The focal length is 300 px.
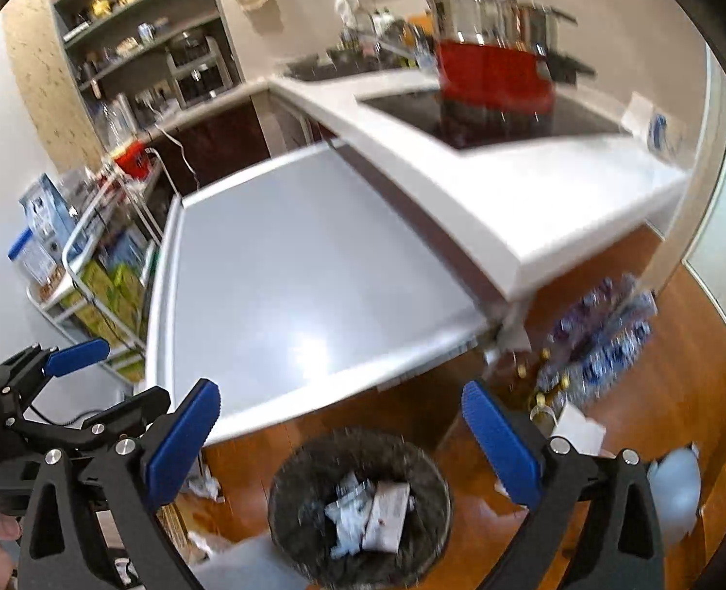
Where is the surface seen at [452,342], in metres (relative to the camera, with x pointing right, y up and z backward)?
(0.085, -0.045, -0.273)

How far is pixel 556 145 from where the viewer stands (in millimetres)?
291

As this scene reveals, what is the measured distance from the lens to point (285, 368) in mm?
285

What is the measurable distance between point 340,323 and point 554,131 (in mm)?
404

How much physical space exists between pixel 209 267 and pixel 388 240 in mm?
266

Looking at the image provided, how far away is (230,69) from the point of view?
995 mm

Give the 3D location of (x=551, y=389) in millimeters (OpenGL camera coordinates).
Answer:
(504, -243, -647)

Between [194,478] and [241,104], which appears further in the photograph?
[241,104]

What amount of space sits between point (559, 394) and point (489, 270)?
2.172ft

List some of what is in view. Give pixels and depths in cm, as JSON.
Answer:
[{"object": "white carton", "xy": [388, 514], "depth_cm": 46.1}]

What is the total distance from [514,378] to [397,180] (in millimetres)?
637

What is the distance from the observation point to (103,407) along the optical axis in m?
0.548

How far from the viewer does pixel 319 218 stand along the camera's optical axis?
436mm

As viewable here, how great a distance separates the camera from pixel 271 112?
1227mm

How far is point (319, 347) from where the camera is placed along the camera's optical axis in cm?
29.6

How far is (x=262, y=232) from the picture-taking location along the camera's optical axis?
43.8 cm

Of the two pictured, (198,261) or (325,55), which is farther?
(325,55)
